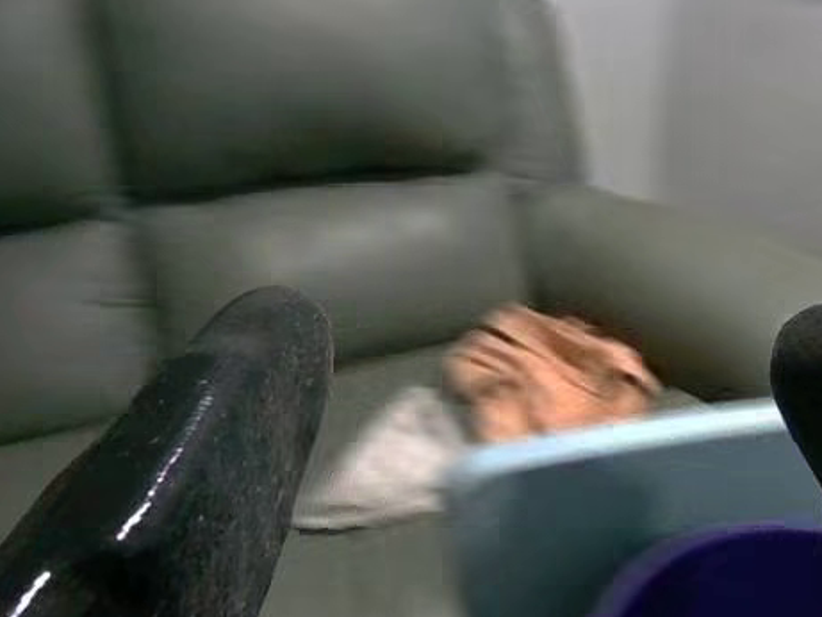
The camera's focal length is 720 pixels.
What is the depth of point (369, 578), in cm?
60.2
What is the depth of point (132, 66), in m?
0.842
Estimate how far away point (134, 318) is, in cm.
86.1
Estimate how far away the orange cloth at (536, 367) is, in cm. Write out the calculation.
True size ≈ 21.9 cm
Edge pixels: (451, 382), (633, 351)
Size in pixels = √((633 − 451)² + (382 − 351)²) = 185 px
Depth = focal length × true size ÷ size in pixels = 720 × 21.9 ÷ 185 = 85.2 cm
